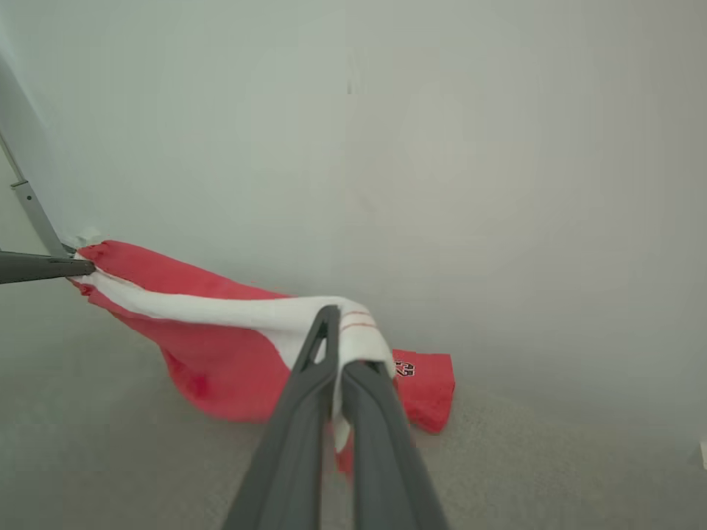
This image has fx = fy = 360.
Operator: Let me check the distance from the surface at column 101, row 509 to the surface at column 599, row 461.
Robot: I get 411 millimeters.
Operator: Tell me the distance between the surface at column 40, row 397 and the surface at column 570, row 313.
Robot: About 692 millimeters, straight-line.
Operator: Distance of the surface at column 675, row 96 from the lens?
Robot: Its depth is about 358 millimeters.
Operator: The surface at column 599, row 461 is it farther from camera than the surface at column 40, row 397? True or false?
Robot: False
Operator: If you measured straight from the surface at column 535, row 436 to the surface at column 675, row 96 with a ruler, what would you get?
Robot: It comes to 350 millimeters.
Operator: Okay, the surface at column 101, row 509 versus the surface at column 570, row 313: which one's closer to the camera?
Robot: The surface at column 101, row 509 is the nearer one.
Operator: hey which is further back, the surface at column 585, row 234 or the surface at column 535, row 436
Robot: The surface at column 585, row 234.
